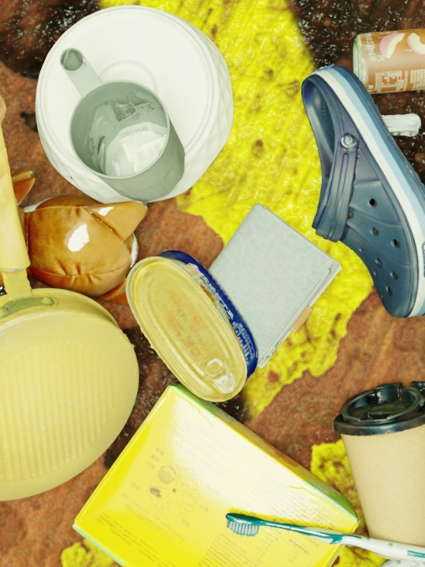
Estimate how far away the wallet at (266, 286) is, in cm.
69.6
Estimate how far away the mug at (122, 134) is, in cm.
63.9
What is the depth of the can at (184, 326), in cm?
66.8
